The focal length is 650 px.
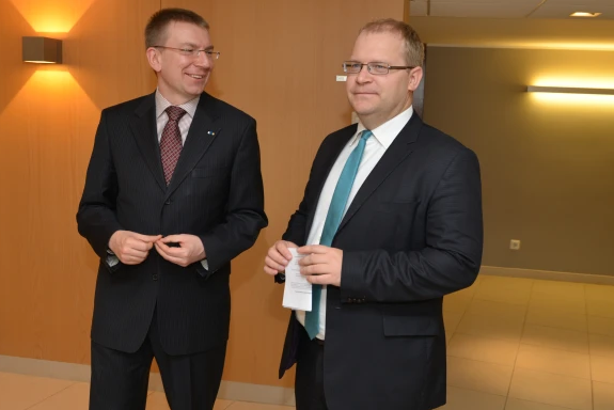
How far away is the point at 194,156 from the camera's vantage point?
8.11 ft

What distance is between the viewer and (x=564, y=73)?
7733mm

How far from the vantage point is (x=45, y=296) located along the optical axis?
14.5ft

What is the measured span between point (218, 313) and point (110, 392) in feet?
1.61

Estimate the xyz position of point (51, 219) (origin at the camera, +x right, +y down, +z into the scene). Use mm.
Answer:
(-1692, 95, 4318)

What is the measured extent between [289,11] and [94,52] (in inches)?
51.0

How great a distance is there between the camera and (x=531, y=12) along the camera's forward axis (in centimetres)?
469

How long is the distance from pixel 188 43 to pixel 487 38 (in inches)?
210

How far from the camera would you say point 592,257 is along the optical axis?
310 inches

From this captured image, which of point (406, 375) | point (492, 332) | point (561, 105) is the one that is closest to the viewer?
point (406, 375)

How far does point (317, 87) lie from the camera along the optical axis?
3935 millimetres

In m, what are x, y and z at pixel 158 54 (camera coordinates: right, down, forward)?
(-0.58, -0.59, 2.55)

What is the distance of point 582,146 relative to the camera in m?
7.74

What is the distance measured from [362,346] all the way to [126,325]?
0.97m

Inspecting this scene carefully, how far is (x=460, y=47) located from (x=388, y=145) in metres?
6.37

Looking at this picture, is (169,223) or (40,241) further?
(40,241)

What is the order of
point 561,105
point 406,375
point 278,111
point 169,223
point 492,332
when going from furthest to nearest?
point 561,105, point 492,332, point 278,111, point 169,223, point 406,375

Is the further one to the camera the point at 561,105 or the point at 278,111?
the point at 561,105

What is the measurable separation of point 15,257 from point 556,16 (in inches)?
168

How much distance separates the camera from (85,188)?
2608 millimetres

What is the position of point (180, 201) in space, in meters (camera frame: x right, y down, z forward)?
(-0.48, -0.01, 2.46)

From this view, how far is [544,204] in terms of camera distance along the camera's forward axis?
311 inches
